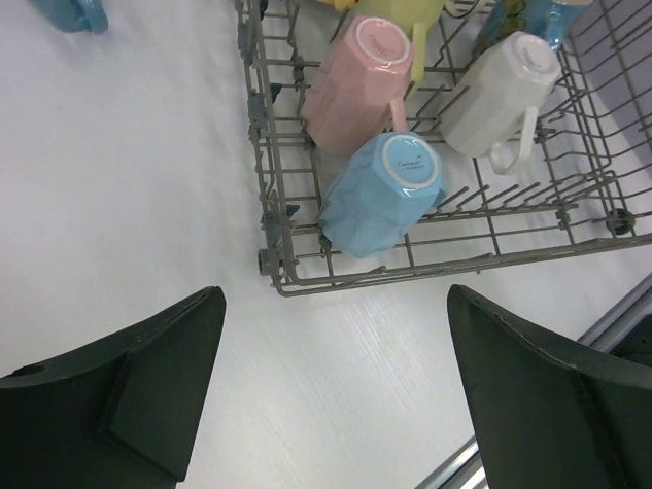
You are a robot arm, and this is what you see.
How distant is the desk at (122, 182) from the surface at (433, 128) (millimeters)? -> Best guess: 332 mm.
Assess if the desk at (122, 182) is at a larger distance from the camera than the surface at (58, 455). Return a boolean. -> True
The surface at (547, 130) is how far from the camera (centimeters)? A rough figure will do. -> Around 50 cm.
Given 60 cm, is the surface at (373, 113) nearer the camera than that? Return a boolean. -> True
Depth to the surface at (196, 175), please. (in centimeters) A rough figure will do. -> About 42 cm.
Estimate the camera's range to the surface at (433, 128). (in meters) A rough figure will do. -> Roughly 0.45 m from the viewpoint.
